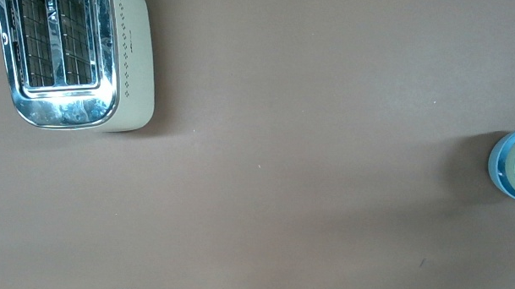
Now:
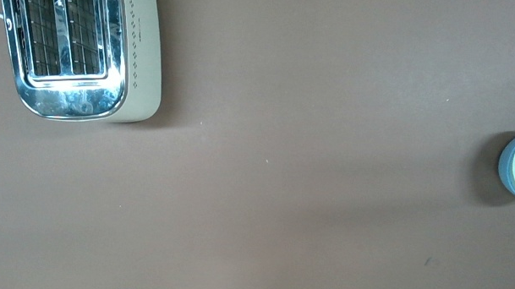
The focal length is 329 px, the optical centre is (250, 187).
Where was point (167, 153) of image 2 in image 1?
[161, 160]
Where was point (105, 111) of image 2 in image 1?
[97, 119]
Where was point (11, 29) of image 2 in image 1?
[7, 44]
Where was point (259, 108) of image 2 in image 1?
[250, 115]
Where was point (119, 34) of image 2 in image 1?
[110, 45]
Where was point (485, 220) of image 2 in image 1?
[477, 220]
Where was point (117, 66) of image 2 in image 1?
[109, 76]
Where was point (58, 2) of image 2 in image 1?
[52, 17]
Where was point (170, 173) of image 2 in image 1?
[164, 180]
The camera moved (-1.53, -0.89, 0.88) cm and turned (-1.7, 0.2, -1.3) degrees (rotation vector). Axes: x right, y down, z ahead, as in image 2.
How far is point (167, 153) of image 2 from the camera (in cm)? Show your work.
Same point in image 1: (161, 160)
Lens distortion: small
Without the rotation = (161, 160) rotated by (1.7, -0.2, 1.3) degrees = (160, 148)
Disparity in x = 160 - 167 = -7 px, too small to triangulate
Depth ≈ 61.6 cm
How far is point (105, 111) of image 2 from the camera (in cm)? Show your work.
Same point in image 1: (97, 119)
Lens distortion: small
Without the rotation = (97, 119) rotated by (1.7, -0.2, 1.3) degrees = (96, 105)
Disparity in x = 96 - 105 = -9 px, too small to triangulate
Depth ≈ 43.3 cm
